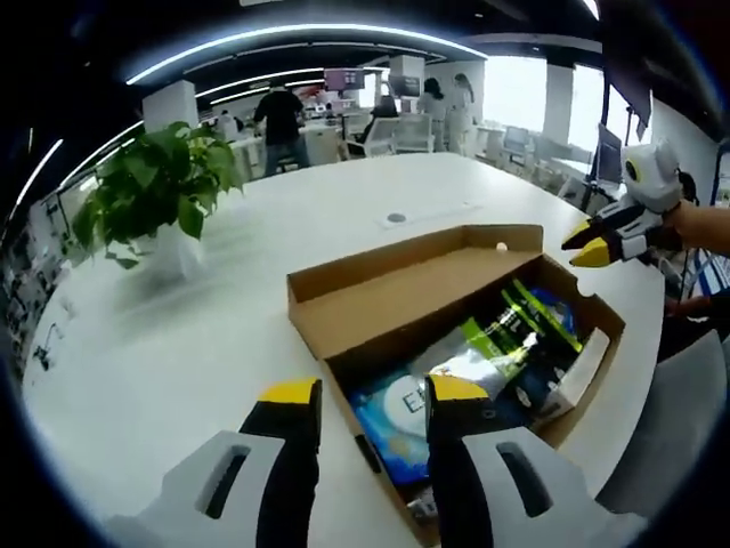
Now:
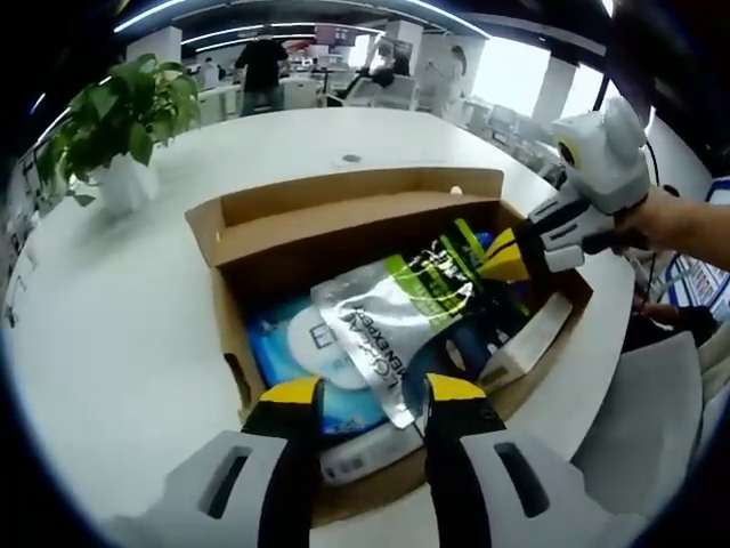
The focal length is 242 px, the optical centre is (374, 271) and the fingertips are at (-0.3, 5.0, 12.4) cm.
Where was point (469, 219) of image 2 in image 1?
[522, 278]
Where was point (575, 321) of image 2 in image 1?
[613, 351]
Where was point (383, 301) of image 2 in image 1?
[464, 363]
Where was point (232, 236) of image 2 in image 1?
[315, 317]
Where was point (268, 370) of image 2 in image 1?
[372, 435]
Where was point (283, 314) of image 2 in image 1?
[378, 386]
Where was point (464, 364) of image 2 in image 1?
[530, 403]
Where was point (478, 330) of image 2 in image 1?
[540, 372]
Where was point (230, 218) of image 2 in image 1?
[301, 293]
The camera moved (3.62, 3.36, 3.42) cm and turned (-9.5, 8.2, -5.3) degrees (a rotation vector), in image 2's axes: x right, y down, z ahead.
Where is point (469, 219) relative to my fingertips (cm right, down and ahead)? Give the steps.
In image 1: (522, 278)
Lens distortion: too large to triangulate
Depth by eye ≈ 23.8 cm
Right of the camera ≈ 10.1 cm
Down from the camera ≈ -5.5 cm
Offset = (right, down, depth) − fingertips = (10.1, -5.5, 23.8) − (-0.3, 5.0, 12.4) = (10.4, -10.5, 11.4) cm
Between the fingers? no
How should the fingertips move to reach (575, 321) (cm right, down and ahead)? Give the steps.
In image 1: (613, 351)
Lens distortion: too large to triangulate
Depth by eye ≈ 15.3 cm
Right of the camera ≈ 17.6 cm
Down from the camera ≈ 4.3 cm
Offset = (right, down, depth) − fingertips = (17.6, 4.3, 15.3) − (-0.3, 5.0, 12.4) = (17.9, -0.7, 2.9) cm
Between the fingers? no
